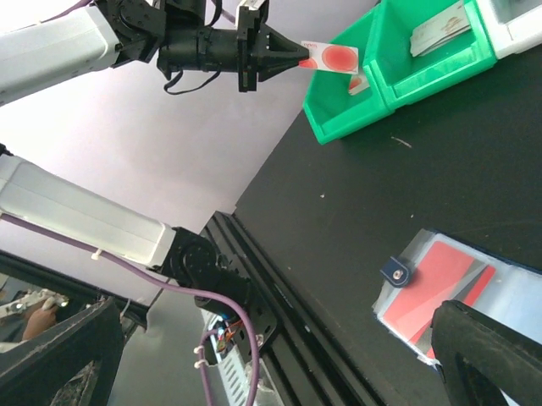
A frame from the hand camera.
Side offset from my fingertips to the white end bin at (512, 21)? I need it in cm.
22.4 to the right
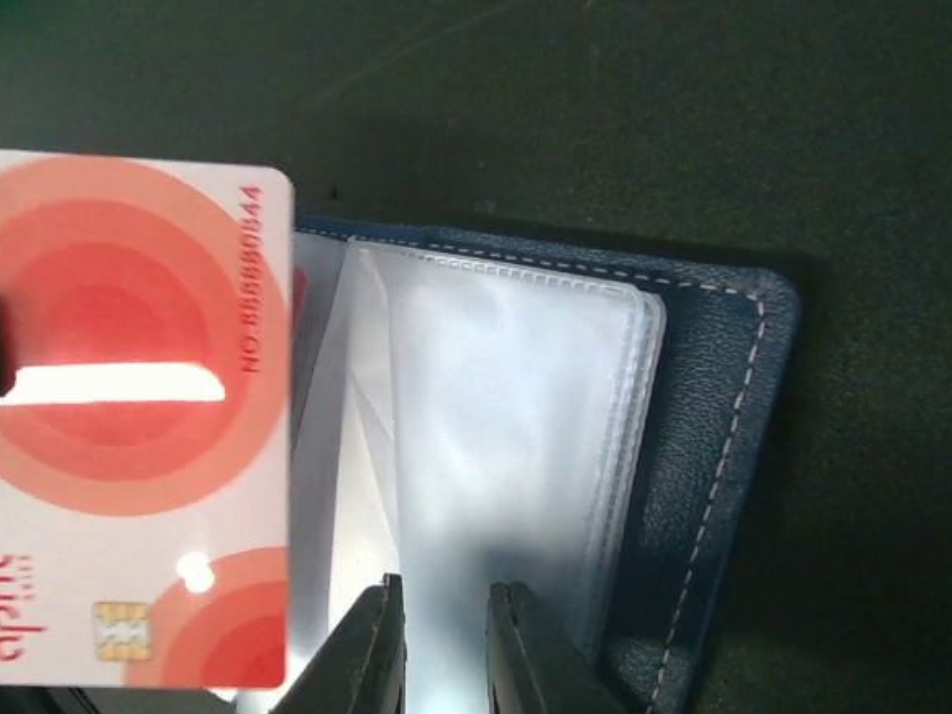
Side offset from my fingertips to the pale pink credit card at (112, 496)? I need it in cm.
5.2 to the left
